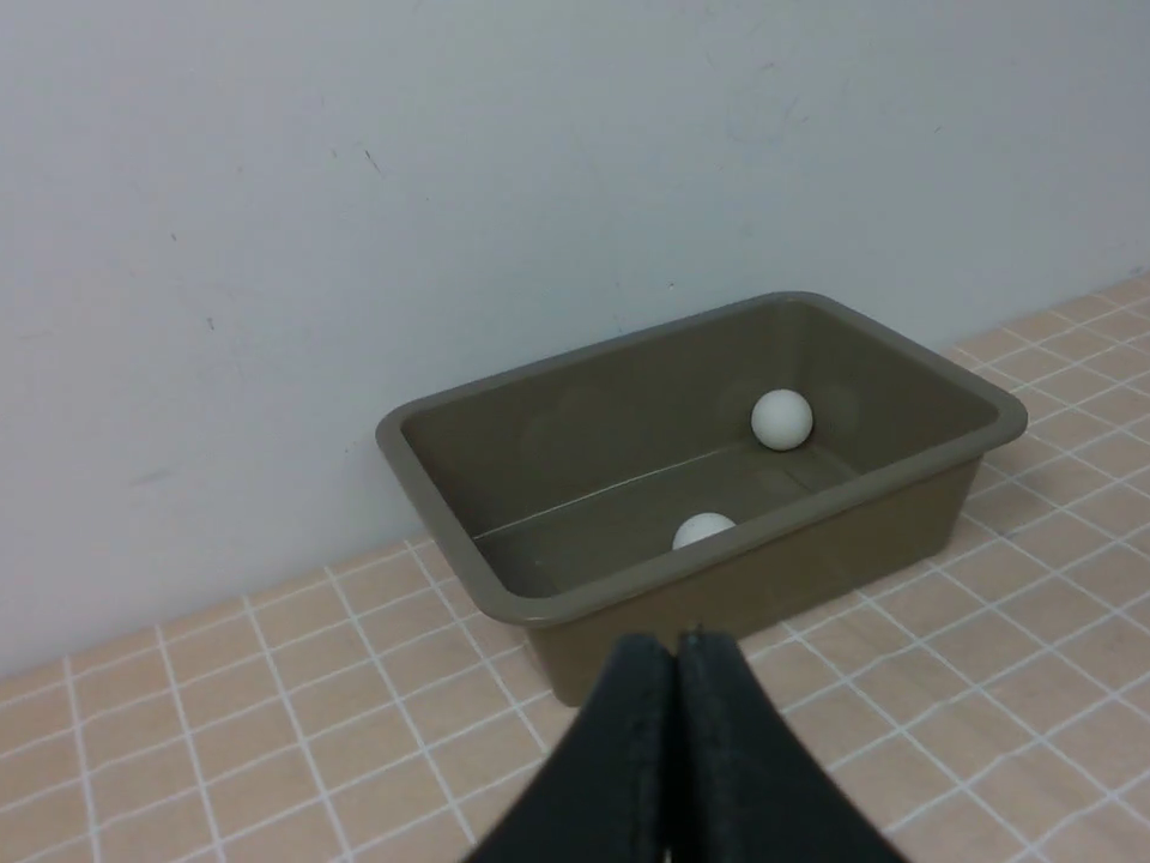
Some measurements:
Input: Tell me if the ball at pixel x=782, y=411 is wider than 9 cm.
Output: No.
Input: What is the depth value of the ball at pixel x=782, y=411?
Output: 69.4 cm.
